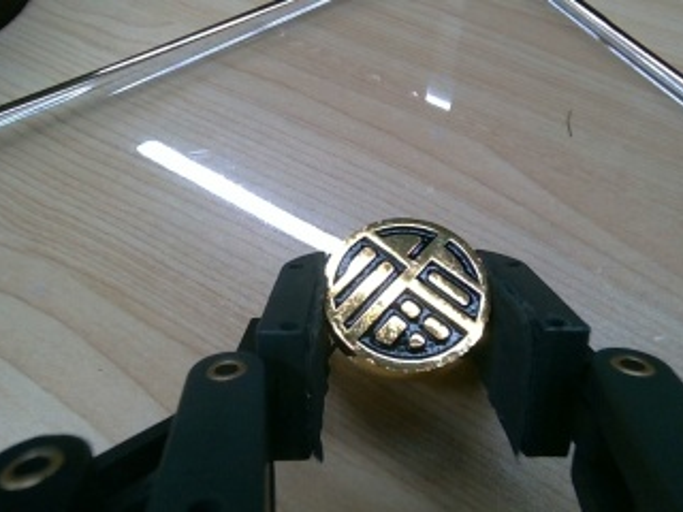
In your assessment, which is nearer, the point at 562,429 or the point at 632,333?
the point at 562,429

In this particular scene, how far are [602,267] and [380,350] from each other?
80 millimetres

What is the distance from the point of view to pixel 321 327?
3.11 inches

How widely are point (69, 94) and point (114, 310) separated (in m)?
0.087

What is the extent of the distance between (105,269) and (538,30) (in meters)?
0.164

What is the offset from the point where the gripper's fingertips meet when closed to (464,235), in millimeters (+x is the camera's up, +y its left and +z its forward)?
(12, -21, 15)

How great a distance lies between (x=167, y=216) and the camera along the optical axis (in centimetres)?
13.6

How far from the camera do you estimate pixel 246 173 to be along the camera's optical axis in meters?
0.141

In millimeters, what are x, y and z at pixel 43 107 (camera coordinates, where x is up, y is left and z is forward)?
(50, 100, 160)

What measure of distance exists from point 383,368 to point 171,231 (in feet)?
0.279

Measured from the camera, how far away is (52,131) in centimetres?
15.4

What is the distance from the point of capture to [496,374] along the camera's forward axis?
0.266 ft

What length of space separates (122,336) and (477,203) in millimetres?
101

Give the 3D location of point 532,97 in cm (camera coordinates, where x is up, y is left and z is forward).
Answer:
(5.2, -6.3, 15.0)

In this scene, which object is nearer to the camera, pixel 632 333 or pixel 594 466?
pixel 594 466

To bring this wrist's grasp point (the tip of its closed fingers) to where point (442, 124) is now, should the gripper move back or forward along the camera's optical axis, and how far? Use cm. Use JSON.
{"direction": "forward", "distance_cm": 3.4}

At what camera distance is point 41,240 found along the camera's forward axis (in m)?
0.134

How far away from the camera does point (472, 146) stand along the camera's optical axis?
14.1 cm

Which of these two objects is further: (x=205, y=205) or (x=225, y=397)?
(x=205, y=205)

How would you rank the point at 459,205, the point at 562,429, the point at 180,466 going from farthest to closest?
the point at 459,205 → the point at 562,429 → the point at 180,466

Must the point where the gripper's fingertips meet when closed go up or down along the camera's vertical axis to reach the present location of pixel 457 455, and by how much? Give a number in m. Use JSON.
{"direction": "down", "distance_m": 0.038}

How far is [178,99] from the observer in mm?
158

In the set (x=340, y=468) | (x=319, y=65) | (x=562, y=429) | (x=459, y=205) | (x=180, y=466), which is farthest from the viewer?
(x=319, y=65)

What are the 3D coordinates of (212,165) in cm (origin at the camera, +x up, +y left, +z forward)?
(2.8, 3.9, 14.3)

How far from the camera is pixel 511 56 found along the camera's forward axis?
0.522 ft

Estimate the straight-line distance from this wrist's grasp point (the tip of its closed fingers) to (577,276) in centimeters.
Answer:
4.9
